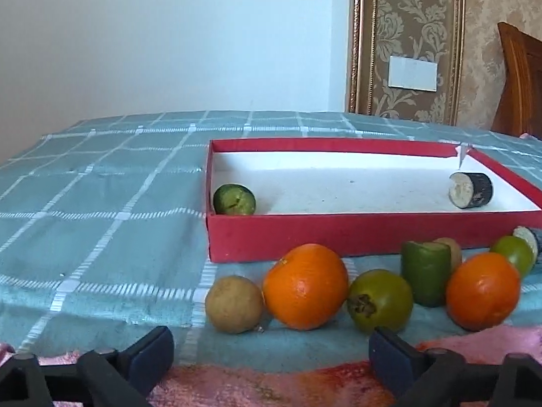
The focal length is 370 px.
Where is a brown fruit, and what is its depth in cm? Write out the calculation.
Pixel: (233, 300)
Edge pixels: (204, 304), (263, 304)
Apparent span = 263 − 204 = 59 px
True span ≈ 2.8 cm
Distance = focal length × true span / apparent span = 370 × 2.8 / 59 = 17.6 cm
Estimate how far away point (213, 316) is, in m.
0.174
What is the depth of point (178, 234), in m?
0.270
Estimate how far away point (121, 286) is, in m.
0.211
